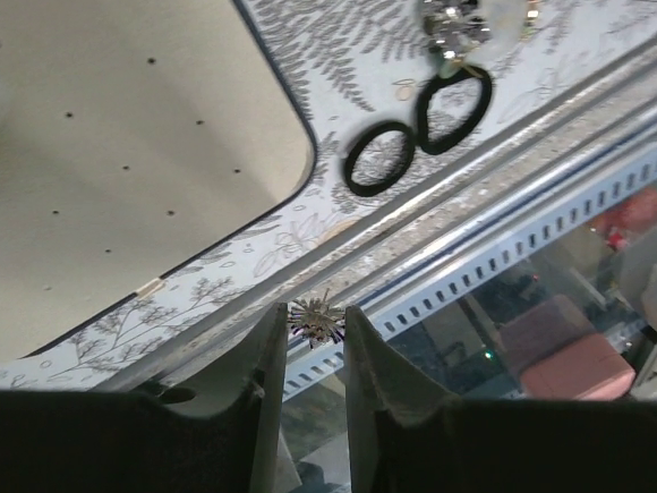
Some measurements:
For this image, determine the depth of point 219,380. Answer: It's 7.9 cm away.
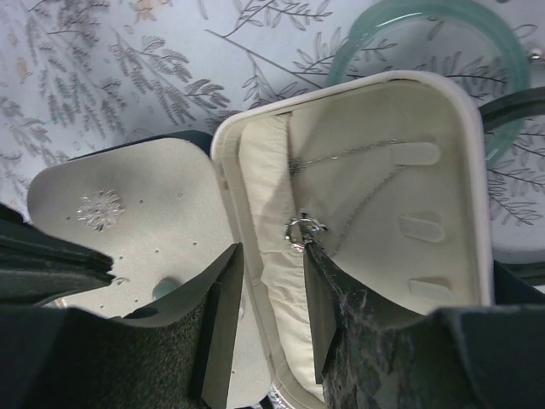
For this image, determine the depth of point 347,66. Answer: It's 14.2 cm away.
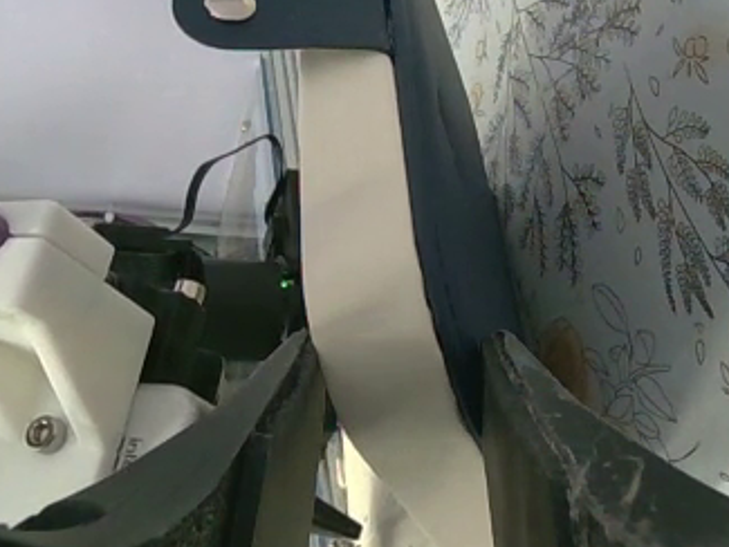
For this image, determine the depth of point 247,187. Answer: It's 75.8 cm away.
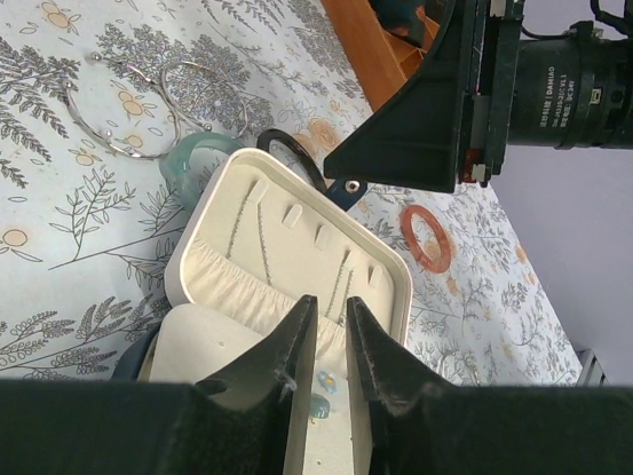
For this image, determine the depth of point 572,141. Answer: It's 23.0 cm away.
